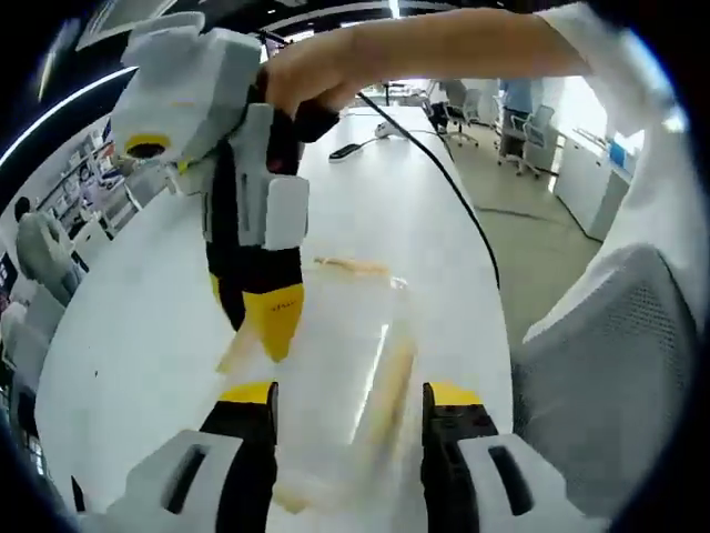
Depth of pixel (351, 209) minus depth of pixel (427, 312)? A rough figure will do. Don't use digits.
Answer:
fifteen centimetres
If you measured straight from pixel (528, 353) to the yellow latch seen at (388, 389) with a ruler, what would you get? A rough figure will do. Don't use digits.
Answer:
fourteen centimetres
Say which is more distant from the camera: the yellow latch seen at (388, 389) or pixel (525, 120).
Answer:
pixel (525, 120)
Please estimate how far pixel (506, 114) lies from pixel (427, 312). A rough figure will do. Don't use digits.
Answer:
two hundred ninety-five centimetres
